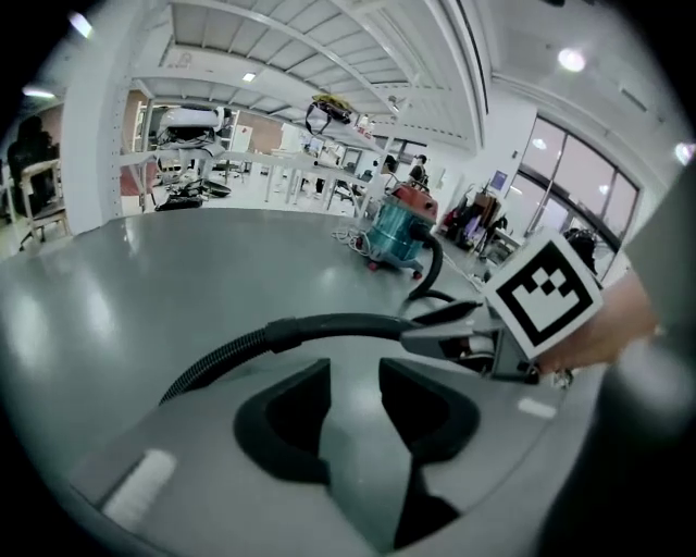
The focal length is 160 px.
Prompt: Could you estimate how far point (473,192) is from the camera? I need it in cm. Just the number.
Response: 303.6

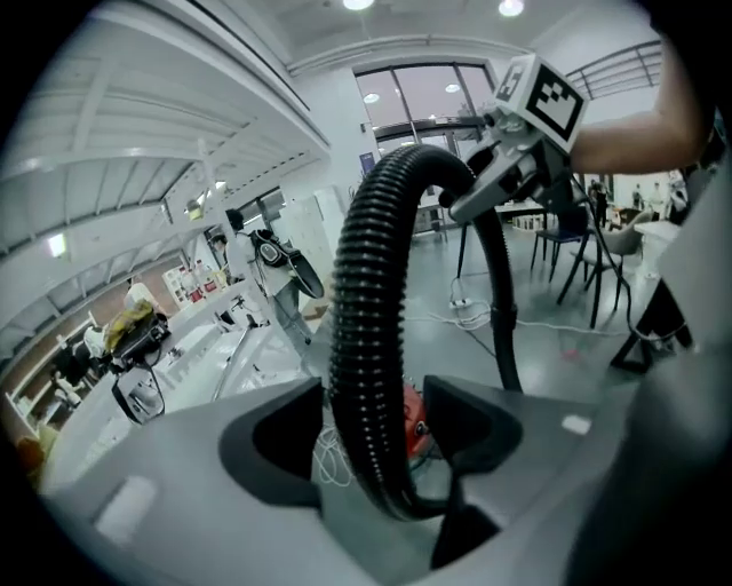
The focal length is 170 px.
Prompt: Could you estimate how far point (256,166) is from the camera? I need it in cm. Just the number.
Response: 281.6

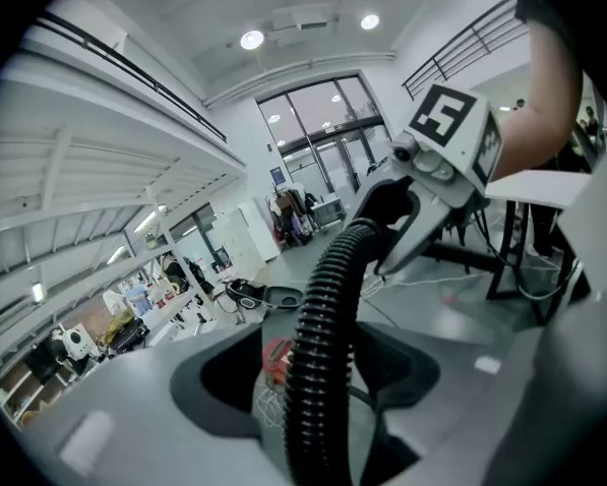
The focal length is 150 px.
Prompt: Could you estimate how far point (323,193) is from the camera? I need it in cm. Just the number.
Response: 449.6

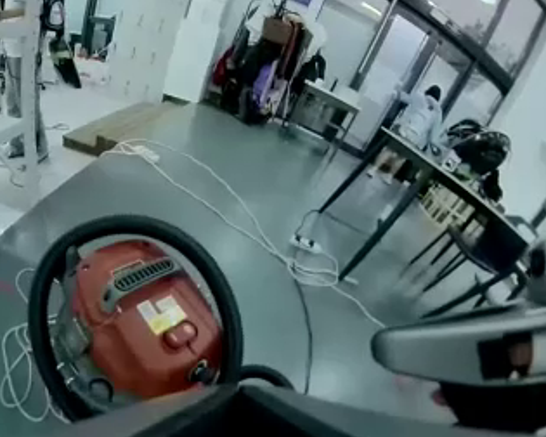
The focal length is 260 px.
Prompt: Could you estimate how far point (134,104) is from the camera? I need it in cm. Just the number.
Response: 298.0

